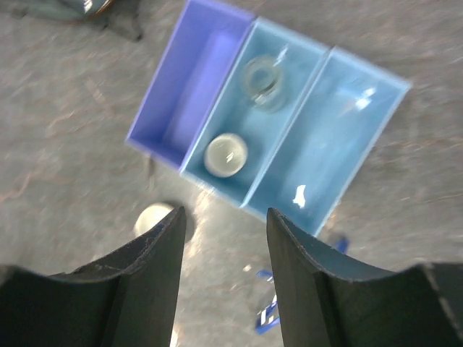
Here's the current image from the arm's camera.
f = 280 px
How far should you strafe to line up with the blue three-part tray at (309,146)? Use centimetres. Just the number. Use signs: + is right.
+9.5

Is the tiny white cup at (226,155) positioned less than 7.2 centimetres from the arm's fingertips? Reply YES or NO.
NO

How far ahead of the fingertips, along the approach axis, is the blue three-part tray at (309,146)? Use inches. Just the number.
6.2

